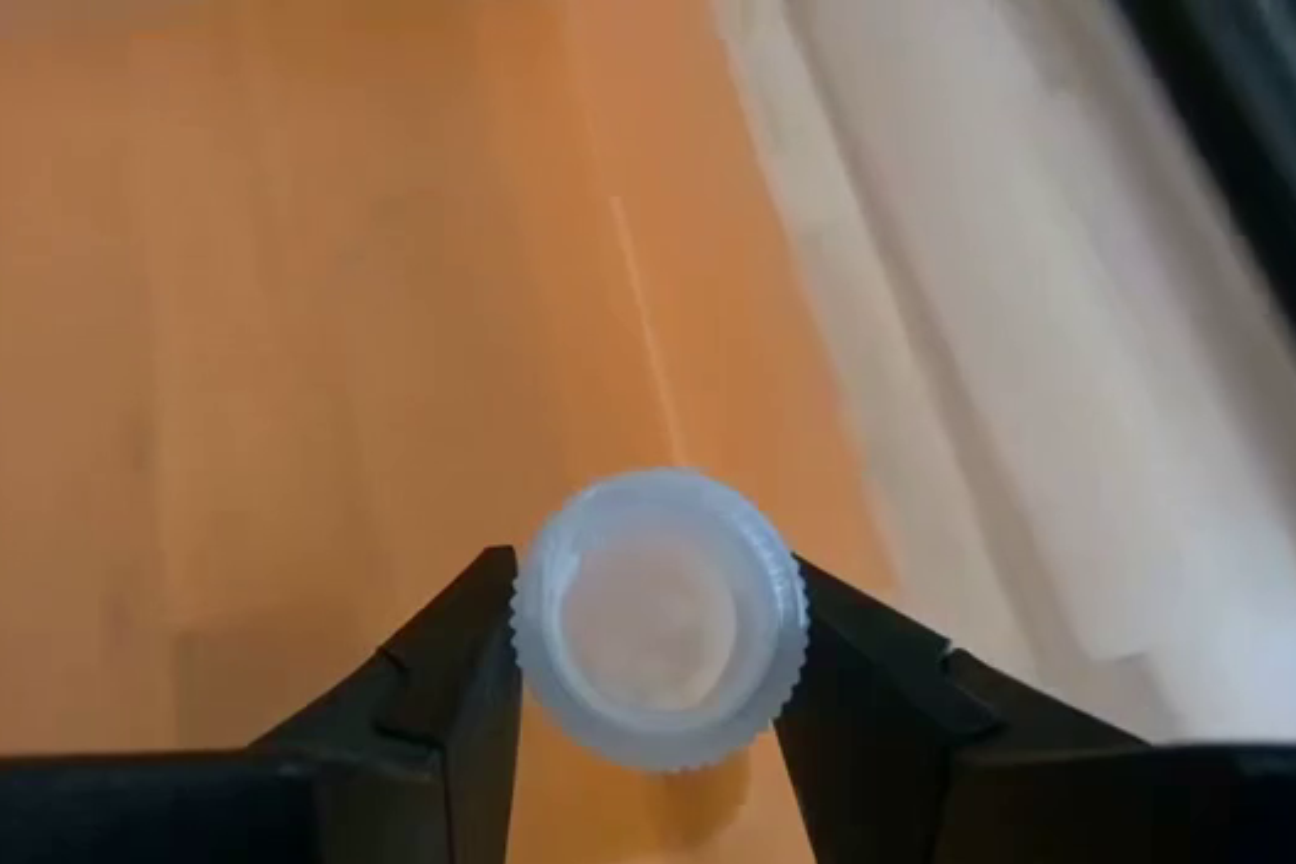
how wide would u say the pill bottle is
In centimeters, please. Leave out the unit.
3.1
